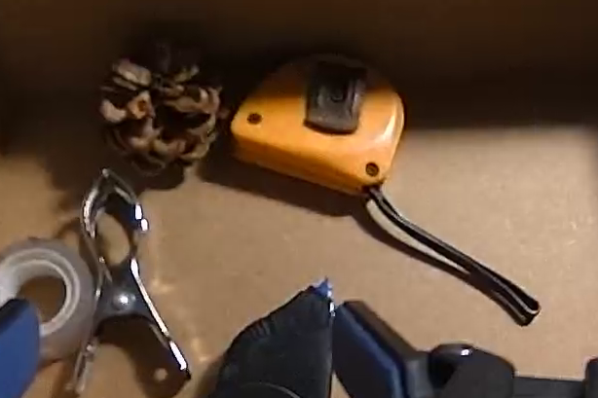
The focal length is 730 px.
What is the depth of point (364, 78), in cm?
28.3
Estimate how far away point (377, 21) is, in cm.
27.9
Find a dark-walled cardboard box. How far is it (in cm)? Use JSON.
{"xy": [541, 19], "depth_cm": 27.6}
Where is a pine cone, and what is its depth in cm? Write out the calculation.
Position in the image: (163, 112)
Opposite edges: (103, 122), (221, 90)
Size in pixels = sqrt((221 - 103)^2 + (122 - 90)^2) = 122 px
True size ≈ 4.6 cm
Distance from the camera = focal length * true size / size in pixels = 730 * 4.6 / 122 = 27.5 cm
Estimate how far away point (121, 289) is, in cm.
25.4
